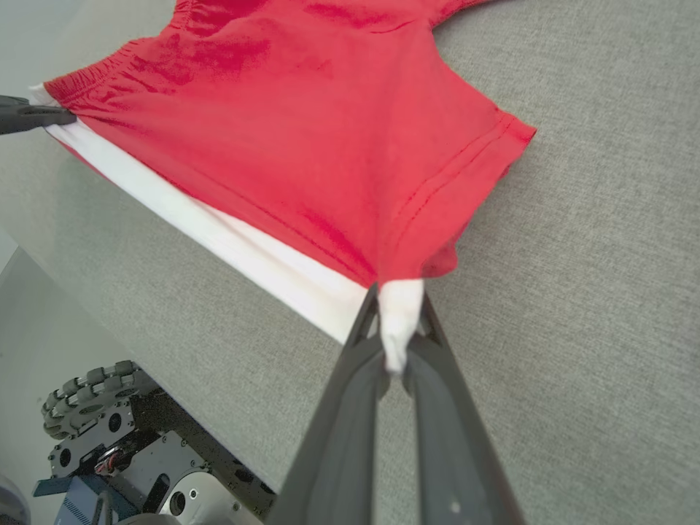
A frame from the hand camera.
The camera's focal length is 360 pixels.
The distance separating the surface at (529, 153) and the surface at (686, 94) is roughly eight centimetres.
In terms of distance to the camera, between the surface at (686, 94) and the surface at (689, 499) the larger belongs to the surface at (686, 94).
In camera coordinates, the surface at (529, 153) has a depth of eighteen centimetres.
